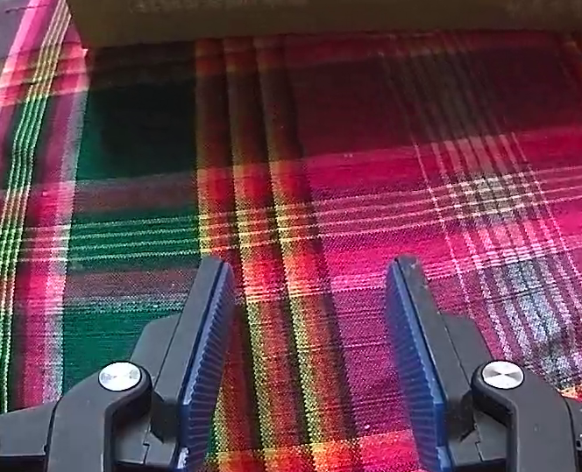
The surface at x=69, y=309 closer than 9 cm to the lens? (yes/no)
Answer:
no
What depth does the camera see the surface at x=502, y=432 at?
Answer:
7.4 cm
Estimate, in the real 3D scene, the distance from the surface at x=543, y=8 to the surface at x=69, y=309.
Answer:
18.0 cm
distance camera the surface at x=441, y=365
Answer:
8.5 cm
Quick one: depth of the surface at x=565, y=271?
Answer:
13.0 cm
Camera-wise, the surface at x=254, y=157 or the surface at x=284, y=392, which is closer?
Answer:
the surface at x=284, y=392
Not the pixel distance, the real one: how far is the surface at x=284, y=392 from the surface at x=254, y=157?
Answer:
6.7 cm
Is the camera more than 40 cm away from the surface at x=543, y=8? (yes/no)
Answer:
no
